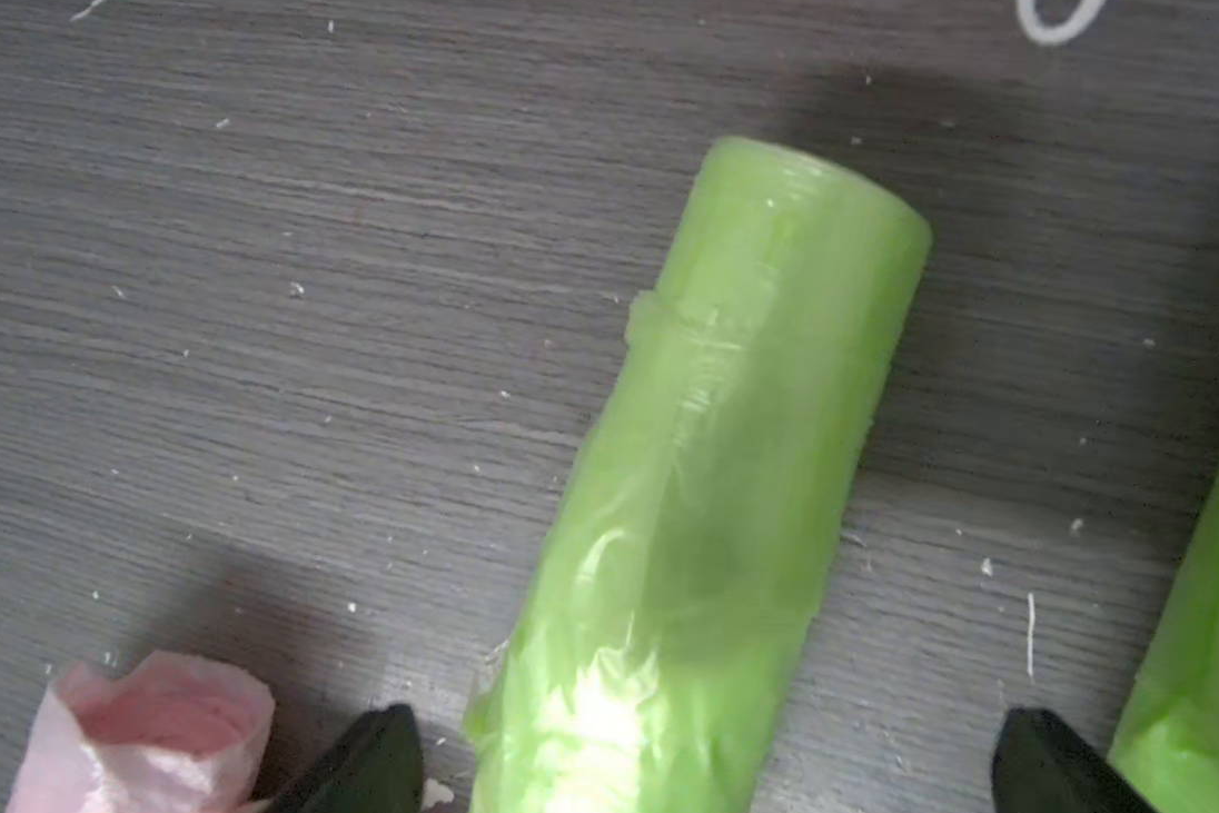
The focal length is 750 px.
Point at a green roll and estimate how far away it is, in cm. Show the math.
Position in the image: (622, 723)
Endpoints: (552, 529), (812, 617)
Size in pixels = √((812 - 552)² + (617 - 529)²) = 274 px
True size ≈ 5.2 cm
Depth = focal length × true size / size in pixels = 750 × 5.2 / 274 = 14.2 cm
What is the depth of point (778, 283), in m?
0.13
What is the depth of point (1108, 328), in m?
0.17
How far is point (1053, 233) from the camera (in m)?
0.17
